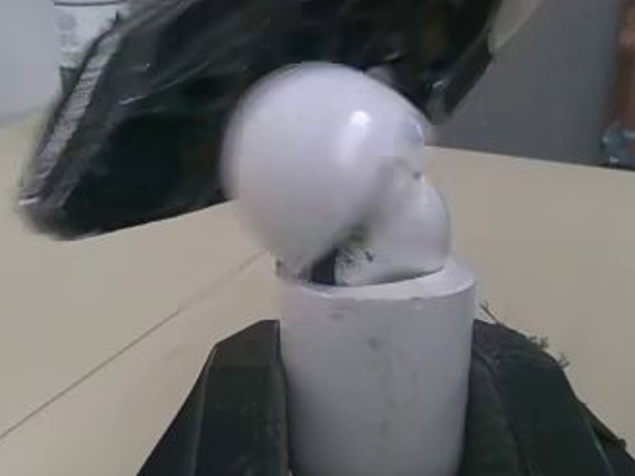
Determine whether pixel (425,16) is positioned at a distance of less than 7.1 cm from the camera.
no
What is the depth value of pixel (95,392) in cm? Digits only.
33.3
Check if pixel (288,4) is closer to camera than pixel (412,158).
no
